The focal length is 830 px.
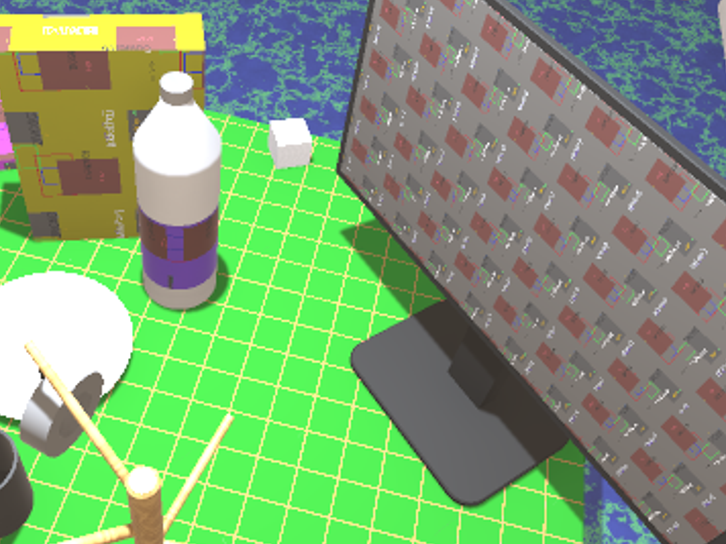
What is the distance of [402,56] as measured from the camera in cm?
77.6

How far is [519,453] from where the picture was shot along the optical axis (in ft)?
3.019

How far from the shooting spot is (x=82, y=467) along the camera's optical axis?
0.835m

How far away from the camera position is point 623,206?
636 mm

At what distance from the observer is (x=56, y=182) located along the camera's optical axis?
913mm

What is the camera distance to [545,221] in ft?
2.332

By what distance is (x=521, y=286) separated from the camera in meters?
0.774

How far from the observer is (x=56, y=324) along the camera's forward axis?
922 mm

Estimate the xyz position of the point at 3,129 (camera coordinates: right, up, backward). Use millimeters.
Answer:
(-482, 191, -1064)

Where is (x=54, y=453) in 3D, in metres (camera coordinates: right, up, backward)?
(-0.187, -0.110, -0.489)

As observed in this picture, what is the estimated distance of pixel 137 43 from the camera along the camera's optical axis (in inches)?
31.28

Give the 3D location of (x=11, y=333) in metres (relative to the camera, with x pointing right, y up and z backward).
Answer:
(-0.397, -0.069, -0.906)
